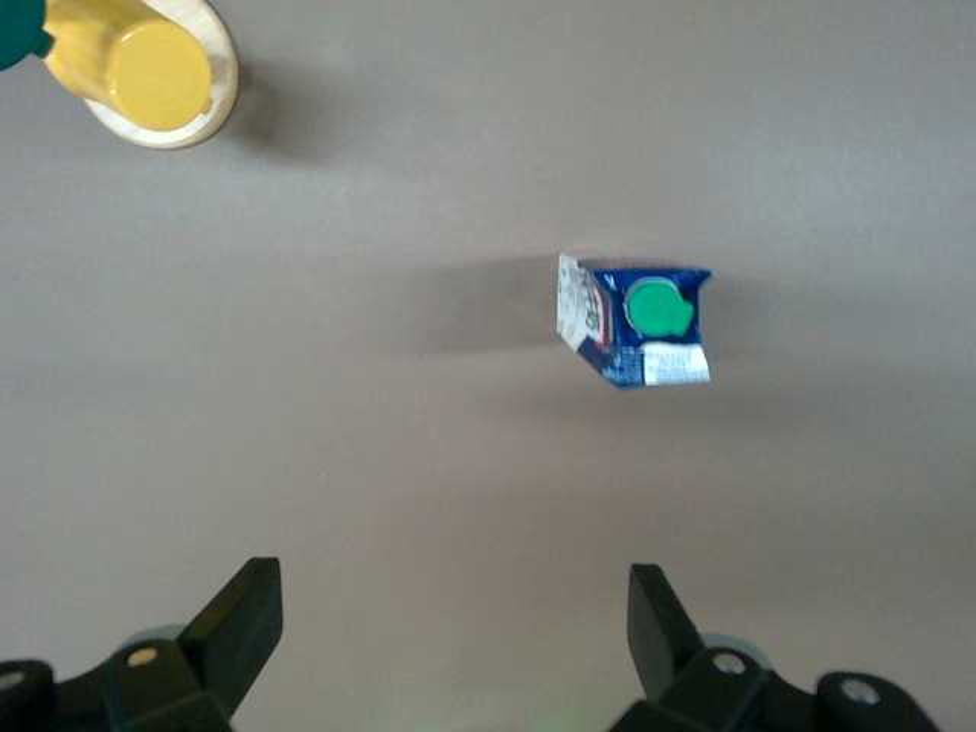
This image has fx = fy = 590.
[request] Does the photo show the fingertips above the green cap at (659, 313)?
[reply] No.
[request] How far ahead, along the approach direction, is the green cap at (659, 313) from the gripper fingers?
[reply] About 19.0 cm.
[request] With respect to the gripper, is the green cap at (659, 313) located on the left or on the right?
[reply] Right, I think.
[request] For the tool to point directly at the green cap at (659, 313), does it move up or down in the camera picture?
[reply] Go up.
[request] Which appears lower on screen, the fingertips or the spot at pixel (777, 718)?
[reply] The spot at pixel (777, 718) is lower in the image.
